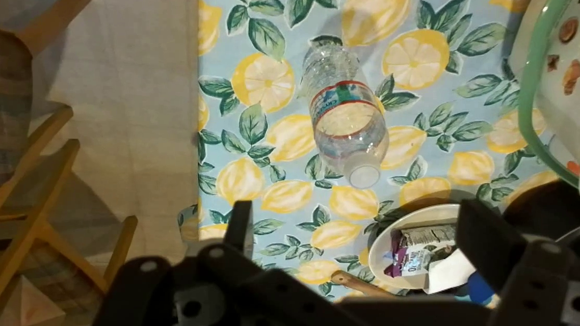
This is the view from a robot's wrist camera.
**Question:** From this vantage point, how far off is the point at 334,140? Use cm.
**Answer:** 31.3 cm

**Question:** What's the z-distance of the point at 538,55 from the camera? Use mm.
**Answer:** 369 mm

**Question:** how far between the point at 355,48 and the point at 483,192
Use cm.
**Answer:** 32.7 cm

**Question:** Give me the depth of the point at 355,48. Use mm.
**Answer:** 433 mm

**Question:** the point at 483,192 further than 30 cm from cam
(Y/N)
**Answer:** Y

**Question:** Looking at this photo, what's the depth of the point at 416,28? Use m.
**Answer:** 0.425 m

